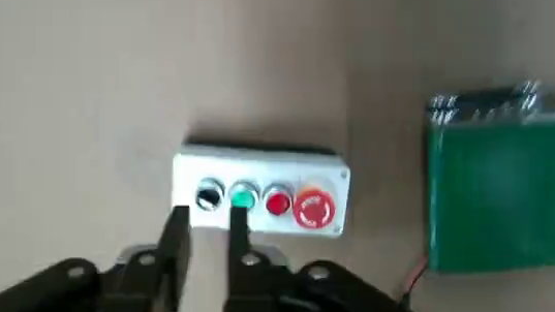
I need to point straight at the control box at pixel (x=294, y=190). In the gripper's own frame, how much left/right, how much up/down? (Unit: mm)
right: 64 and down: 67
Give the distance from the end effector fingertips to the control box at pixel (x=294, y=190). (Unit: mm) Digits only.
241
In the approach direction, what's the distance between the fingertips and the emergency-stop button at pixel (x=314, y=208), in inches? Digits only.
8.1
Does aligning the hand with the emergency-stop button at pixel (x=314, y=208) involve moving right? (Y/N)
Y
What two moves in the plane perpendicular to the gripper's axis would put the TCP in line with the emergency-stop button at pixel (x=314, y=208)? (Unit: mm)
right: 81 and down: 77
